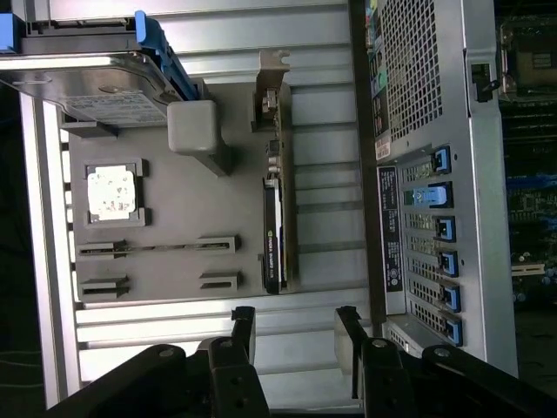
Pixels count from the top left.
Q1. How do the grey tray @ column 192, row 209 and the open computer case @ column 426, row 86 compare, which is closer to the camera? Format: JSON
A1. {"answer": "open computer case"}

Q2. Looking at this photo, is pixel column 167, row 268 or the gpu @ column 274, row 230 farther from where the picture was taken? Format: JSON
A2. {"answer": "pixel column 167, row 268"}

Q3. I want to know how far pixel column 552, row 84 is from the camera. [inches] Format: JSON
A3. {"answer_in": 12.8}

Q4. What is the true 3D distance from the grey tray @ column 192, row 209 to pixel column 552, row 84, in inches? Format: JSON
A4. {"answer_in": 14.4}

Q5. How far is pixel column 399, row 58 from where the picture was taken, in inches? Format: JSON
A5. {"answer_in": 10.1}

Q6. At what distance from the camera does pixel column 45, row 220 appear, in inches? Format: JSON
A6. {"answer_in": 13.4}

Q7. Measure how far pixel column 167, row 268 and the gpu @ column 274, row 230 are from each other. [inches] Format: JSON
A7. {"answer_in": 5.3}

